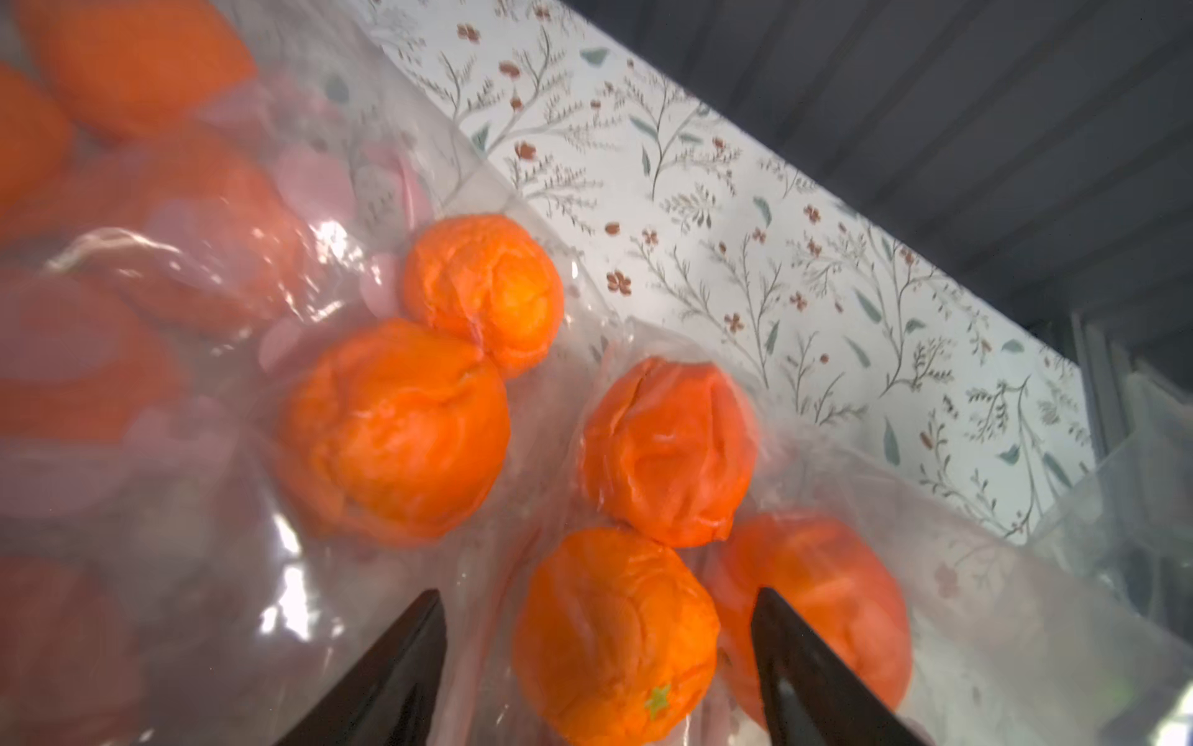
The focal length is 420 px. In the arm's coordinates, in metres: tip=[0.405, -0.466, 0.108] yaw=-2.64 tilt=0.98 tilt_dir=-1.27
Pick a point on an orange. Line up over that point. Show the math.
Orange: at (614, 639)
Spot straight below the gripper: (557, 607)
Offset right in the picture ≈ 0.015 m
Offset up in the picture ≈ -0.007 m
Picture right, in the arm's axes = (cos(yaw), sin(yaw)) = (cos(-2.64), sin(-2.64)) = (-0.877, -0.481)
Picture up, in the arm's axes = (-sin(yaw), cos(yaw)) = (0.481, -0.877)
Move = offset right × picture right + offset up × picture up = 0.015 × (-0.877, -0.481) + (-0.007) × (0.481, -0.877) = (-0.017, -0.001) m
Goal = tip + move = (0.405, -0.466) + (-0.017, -0.001) = (0.388, -0.467) m
Length of the move = √((-0.017)² + (-0.001)²) = 0.017 m
Already lined up (within 0.02 m)? 0.017 < 0.02, so yes
